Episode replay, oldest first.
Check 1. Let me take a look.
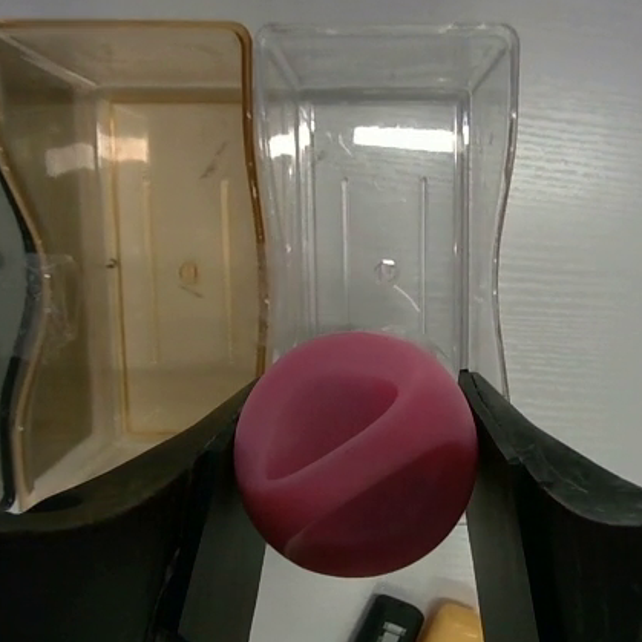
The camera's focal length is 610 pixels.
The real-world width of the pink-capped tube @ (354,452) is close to 4.2 centimetres.
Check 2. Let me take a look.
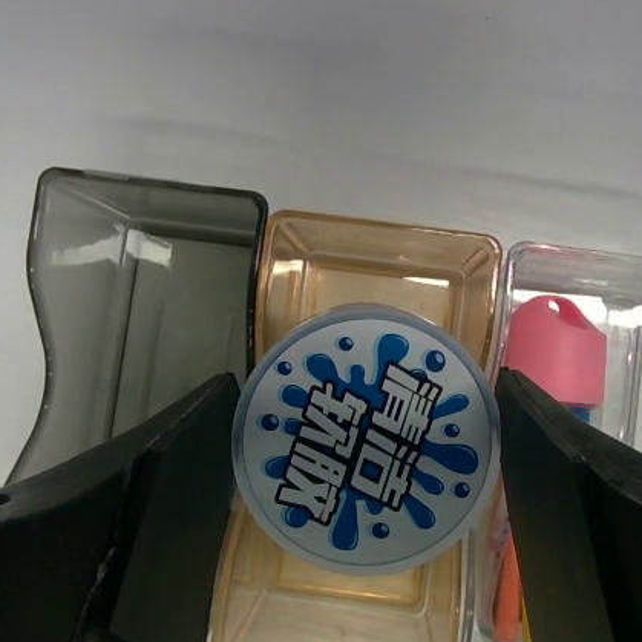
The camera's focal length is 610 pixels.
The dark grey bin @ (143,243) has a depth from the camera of 27.0 centimetres.
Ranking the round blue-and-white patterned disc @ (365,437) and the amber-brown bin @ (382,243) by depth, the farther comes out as the amber-brown bin.
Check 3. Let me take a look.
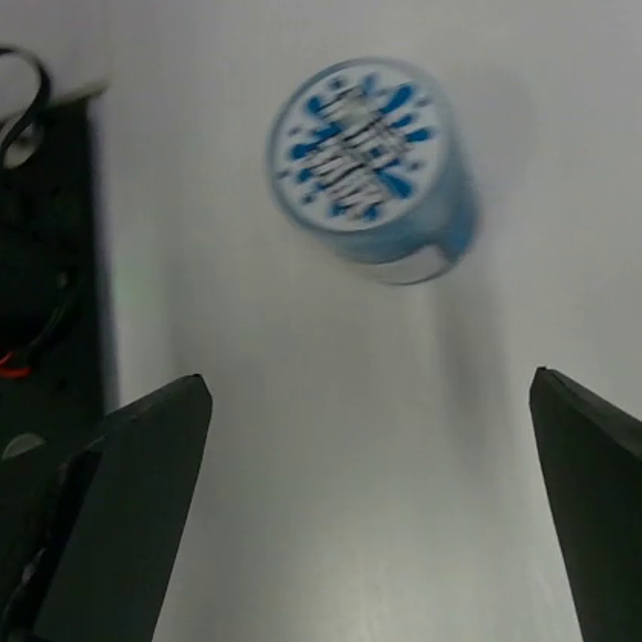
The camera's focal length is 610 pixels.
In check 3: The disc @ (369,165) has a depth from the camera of 19.8 centimetres.
